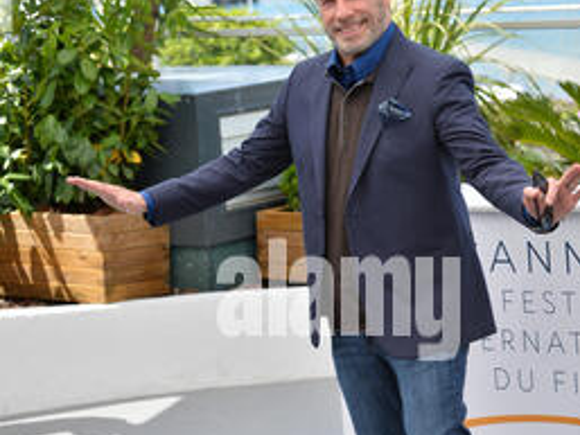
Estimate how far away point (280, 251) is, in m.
7.02
